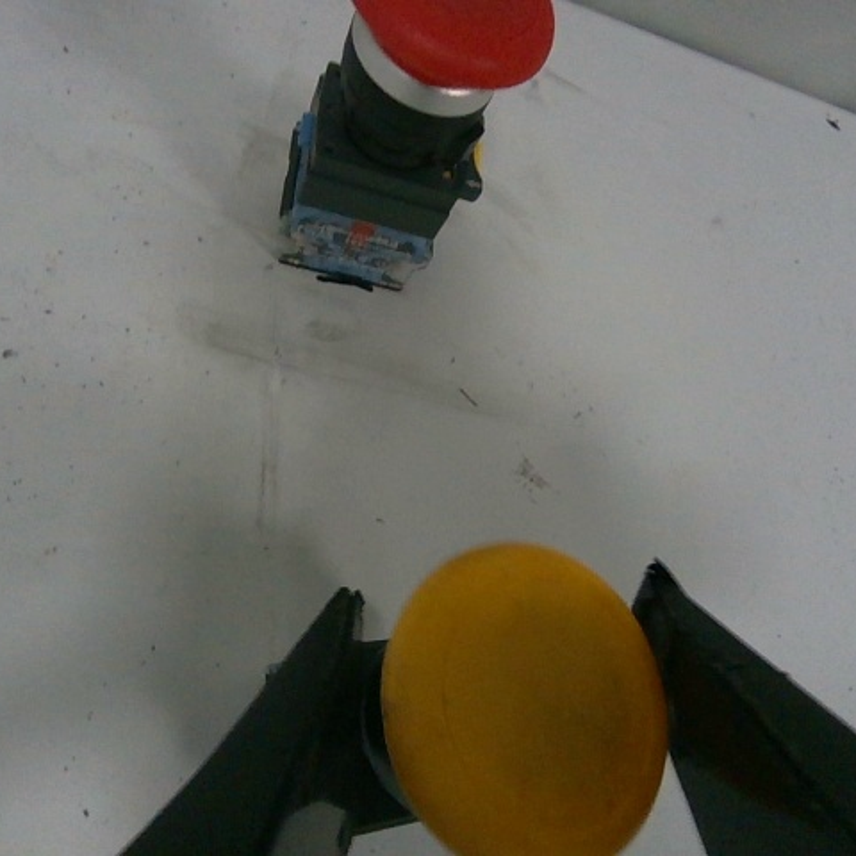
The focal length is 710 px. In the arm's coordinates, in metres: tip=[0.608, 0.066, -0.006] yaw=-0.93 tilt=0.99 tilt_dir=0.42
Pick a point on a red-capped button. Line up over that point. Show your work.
Red-capped button: pixel (450, 43)
Going straight down, the gripper lands at: (469, 595)
Offset right in the image ≈ -0.011 m
Offset up in the image ≈ 0.086 m
Image right, in the arm's axes = (cos(yaw), sin(yaw)) = (cos(-0.93), sin(-0.93)) = (0.598, -0.802)
Image up, in the arm's axes = (-sin(yaw), cos(yaw)) = (0.802, 0.598)
Move = offset right · image right + offset up · image up = -0.011 · (0.598, -0.802) + 0.086 · (0.802, 0.598) = (0.062, 0.060) m
Target = tip + move = (0.608, 0.066) + (0.062, 0.060) = (0.670, 0.126) m
Distance to move = √(0.062² + 0.060²) = 0.086 m
Already lined up (within 0.02 m)? 0.086 ≥ 0.02, so no
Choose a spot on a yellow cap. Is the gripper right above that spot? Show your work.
Yellow cap: pixel (525, 703)
Going straight down, the gripper lands at: (469, 595)
Offset right in the image ≈ -0.002 m
Offset up in the image ≈ -0.015 m
Image right, in the arm's axes = (cos(yaw), sin(yaw)) = (cos(-0.93), sin(-0.93)) = (0.598, -0.802)
Image up, in the arm's axes = (-sin(yaw), cos(yaw)) = (0.802, 0.598)
Move = offset right · image right + offset up · image up = -0.002 · (0.598, -0.802) + (-0.015) · (0.802, 0.598) = (-0.013, -0.007) m
Target = tip + move = (0.608, 0.066) + (-0.013, -0.007) = (0.595, 0.059) m
Distance to move = √((-0.013)² + (-0.007)²) = 0.015 m
Lined up (within 0.02 m)? 0.015 < 0.02, so yes
